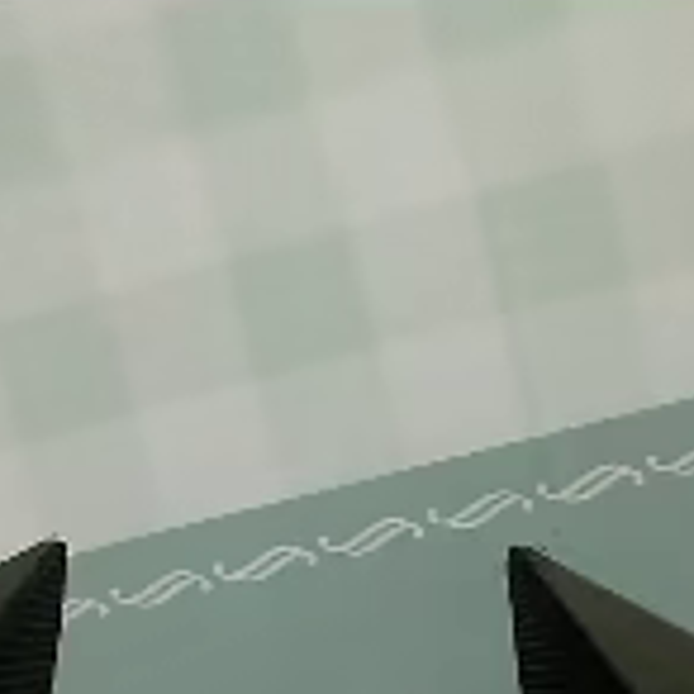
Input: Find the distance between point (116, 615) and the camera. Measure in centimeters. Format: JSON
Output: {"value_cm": 35.9}
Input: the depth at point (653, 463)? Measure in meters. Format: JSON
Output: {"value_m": 0.352}
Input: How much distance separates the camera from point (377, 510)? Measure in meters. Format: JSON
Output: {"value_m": 0.355}
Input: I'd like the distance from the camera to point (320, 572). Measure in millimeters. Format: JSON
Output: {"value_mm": 357}
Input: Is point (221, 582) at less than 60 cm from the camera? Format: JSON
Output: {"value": true}
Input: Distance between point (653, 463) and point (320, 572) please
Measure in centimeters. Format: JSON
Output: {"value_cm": 10.8}
